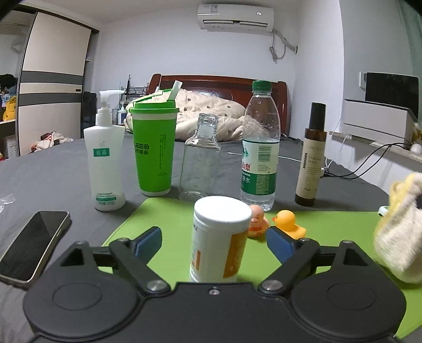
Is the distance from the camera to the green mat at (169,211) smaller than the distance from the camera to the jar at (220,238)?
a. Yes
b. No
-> b.
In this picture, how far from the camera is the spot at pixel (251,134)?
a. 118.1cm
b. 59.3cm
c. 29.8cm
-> c.
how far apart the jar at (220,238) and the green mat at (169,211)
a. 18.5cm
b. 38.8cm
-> a.
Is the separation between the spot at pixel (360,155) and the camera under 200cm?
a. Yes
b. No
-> a.
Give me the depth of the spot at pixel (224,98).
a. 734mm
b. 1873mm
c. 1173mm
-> b.
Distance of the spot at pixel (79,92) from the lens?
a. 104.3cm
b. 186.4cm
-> b.
